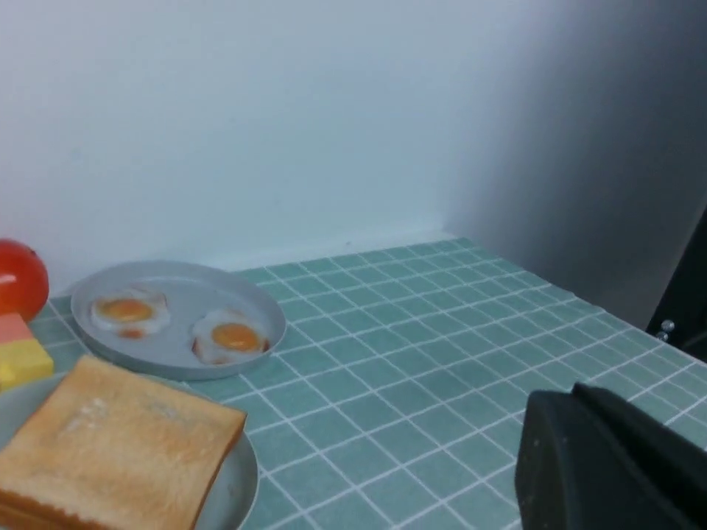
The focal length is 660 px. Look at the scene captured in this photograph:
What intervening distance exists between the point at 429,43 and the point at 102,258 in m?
0.434

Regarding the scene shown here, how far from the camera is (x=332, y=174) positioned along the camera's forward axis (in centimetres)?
76.4

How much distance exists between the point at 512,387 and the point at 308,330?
203 millimetres

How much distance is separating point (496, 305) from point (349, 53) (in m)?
0.352

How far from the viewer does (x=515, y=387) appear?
2.138 feet

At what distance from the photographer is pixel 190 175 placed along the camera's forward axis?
0.634 metres

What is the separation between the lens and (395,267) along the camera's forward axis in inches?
34.31

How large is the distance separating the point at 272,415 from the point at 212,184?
0.255 meters

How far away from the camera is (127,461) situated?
38.0 centimetres

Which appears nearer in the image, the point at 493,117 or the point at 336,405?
the point at 336,405

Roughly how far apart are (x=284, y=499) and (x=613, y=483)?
1.257 ft

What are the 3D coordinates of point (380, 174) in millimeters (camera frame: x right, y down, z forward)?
(33, -112, 820)

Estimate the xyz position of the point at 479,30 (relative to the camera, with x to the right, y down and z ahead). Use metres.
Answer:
(0.150, -0.281, 0.813)

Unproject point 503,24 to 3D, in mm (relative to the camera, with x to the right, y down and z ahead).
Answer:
(183, -295, 837)

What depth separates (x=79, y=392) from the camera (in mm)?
407

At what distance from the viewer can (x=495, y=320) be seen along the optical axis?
79.1 centimetres

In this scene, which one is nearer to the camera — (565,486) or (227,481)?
(565,486)

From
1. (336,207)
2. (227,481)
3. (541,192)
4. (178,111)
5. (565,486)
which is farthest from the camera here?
(541,192)

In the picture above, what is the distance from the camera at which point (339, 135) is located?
29.25 inches

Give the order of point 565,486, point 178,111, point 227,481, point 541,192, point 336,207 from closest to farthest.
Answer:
point 565,486
point 227,481
point 178,111
point 336,207
point 541,192

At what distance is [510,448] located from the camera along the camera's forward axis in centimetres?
55.5

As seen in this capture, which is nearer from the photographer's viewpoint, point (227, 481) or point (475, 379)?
point (227, 481)

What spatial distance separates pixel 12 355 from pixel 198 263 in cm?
25.9
